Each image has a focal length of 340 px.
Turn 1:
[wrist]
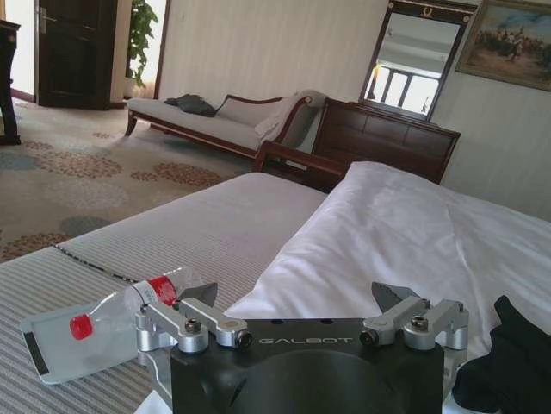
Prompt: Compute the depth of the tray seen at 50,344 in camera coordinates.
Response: Roughly 0.45 m.

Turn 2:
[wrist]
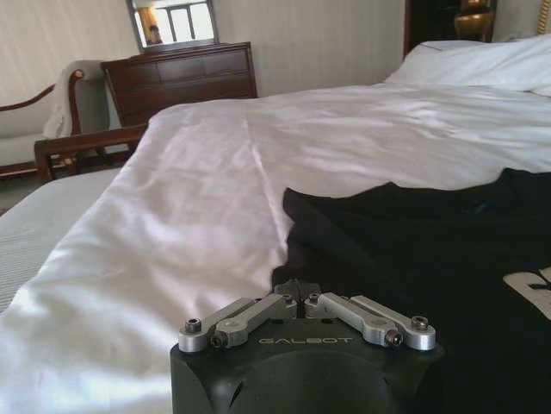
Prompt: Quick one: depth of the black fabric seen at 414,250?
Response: Roughly 0.30 m.

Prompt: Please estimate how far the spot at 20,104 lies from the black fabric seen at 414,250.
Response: Roughly 3.63 m.

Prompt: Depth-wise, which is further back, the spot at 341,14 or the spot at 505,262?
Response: The spot at 341,14.

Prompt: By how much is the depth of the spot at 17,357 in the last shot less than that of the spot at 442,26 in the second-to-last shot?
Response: 2.70 m.

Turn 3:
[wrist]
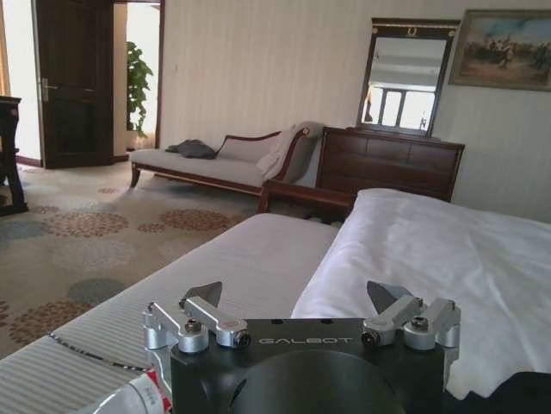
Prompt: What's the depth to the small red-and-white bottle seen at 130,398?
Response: Roughly 0.45 m.

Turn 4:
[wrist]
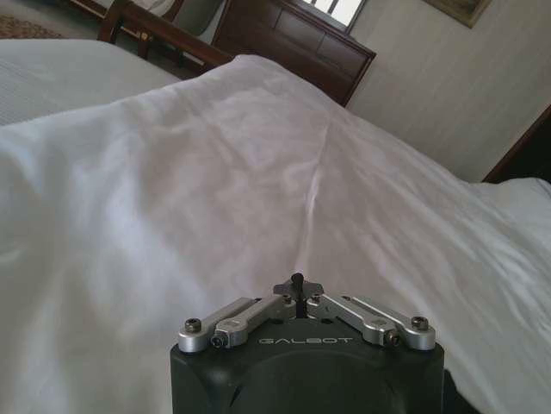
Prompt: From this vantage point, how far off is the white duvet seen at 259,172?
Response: Roughly 0.44 m.

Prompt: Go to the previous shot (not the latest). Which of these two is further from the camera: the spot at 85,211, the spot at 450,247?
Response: The spot at 85,211.

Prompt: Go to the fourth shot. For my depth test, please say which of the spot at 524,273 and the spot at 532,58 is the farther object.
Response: The spot at 532,58.

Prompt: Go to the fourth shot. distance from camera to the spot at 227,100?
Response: Roughly 0.66 m.

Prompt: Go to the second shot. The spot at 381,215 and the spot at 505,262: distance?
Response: Roughly 0.13 m.

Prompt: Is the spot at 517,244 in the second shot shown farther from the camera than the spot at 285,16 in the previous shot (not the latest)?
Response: No.

